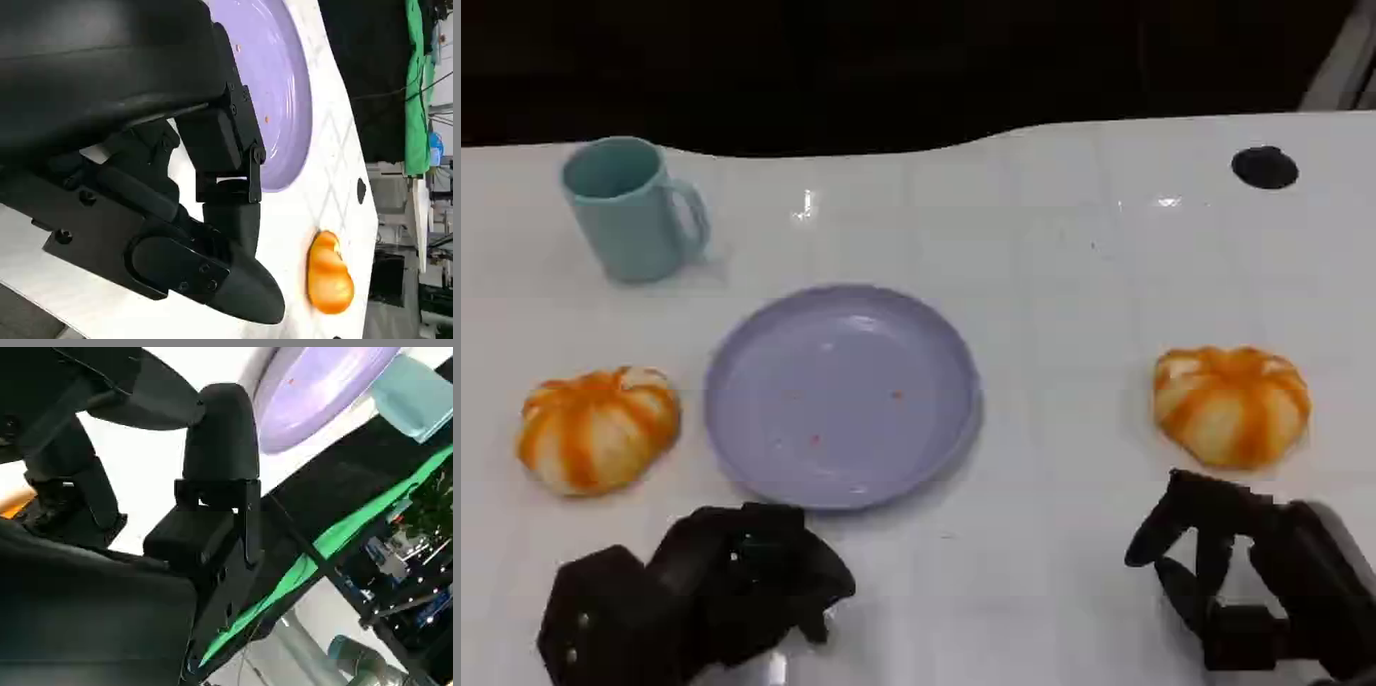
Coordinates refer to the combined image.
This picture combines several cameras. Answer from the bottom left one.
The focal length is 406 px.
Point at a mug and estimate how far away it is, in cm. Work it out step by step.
Position in the image: (418, 401)
Edge pixels: (392, 424), (437, 373)
Span in pixels = √((437 - 392)² + (424 - 373)²) = 68 px
Actual span ≈ 8.0 cm
Depth = focal length · actual span / span in pixels = 406 · 8.0 / 68 = 47.8 cm
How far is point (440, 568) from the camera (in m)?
4.659
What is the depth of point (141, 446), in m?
0.276
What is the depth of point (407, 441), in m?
0.962
